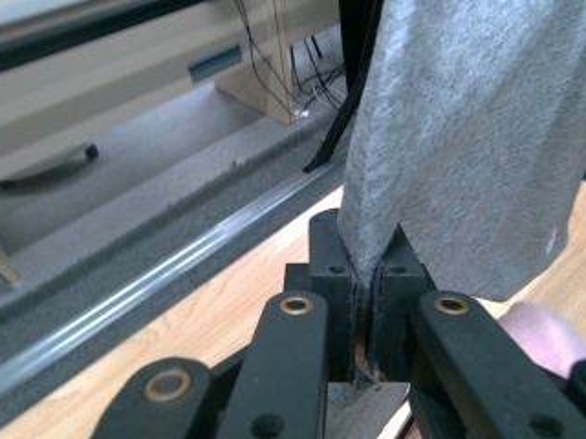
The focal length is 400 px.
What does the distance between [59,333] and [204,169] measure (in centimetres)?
74.1

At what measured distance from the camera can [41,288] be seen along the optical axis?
124.3 cm

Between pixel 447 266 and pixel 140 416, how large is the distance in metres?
0.143

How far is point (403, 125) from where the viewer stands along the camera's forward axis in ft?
0.270

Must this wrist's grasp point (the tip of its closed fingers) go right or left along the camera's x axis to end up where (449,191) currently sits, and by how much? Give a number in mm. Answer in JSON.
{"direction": "right", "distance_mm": 40}

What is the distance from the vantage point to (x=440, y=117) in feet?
0.296

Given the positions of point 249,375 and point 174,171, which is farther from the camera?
point 174,171

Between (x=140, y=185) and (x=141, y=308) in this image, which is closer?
(x=141, y=308)

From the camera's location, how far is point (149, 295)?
1175mm

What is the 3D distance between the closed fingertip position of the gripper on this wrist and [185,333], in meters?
0.337

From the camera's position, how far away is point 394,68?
77 mm

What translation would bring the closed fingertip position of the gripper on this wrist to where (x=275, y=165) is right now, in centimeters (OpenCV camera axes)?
(-7.9, -21.5, 142.3)

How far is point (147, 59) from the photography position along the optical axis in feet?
3.991

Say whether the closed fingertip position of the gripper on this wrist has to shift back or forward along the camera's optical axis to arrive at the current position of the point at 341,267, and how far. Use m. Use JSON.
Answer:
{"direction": "back", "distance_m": 0.028}

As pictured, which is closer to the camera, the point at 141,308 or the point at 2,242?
the point at 141,308

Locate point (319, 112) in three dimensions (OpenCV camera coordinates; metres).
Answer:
(0.121, -0.478, 1.771)

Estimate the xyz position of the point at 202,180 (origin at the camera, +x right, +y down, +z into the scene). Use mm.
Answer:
(-339, -148, 1516)

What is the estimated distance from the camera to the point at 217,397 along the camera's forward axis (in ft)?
0.204

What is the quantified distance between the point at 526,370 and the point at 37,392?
1.244m

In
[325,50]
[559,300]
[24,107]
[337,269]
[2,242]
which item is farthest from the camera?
[325,50]

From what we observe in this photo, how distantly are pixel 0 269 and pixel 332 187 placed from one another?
106.7cm

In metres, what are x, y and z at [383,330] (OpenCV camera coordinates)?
(0.019, 0.023, 0.082)

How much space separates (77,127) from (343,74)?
1.282 m

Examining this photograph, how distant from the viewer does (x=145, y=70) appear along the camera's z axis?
4.036 ft

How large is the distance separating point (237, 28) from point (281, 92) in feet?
1.134

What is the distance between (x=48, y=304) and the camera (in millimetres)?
1197

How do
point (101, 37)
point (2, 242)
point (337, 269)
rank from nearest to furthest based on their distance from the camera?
point (337, 269) → point (101, 37) → point (2, 242)
